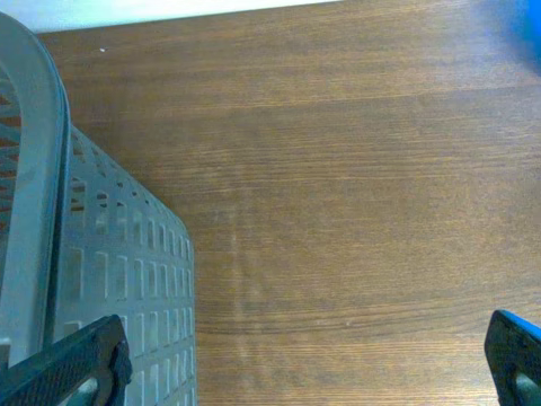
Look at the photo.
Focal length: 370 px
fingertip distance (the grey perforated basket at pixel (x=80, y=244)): 14.9 centimetres.
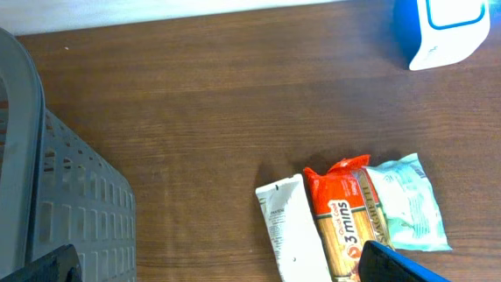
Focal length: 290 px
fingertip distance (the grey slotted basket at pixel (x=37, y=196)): 11.1 centimetres.
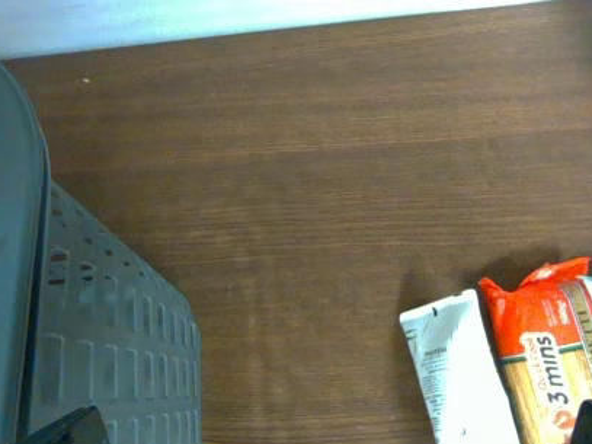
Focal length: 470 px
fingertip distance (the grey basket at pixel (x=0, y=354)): 10.9 centimetres.
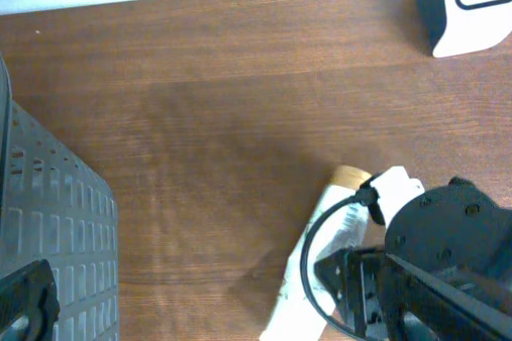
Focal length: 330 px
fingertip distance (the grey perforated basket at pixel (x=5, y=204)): 11.2 centimetres.
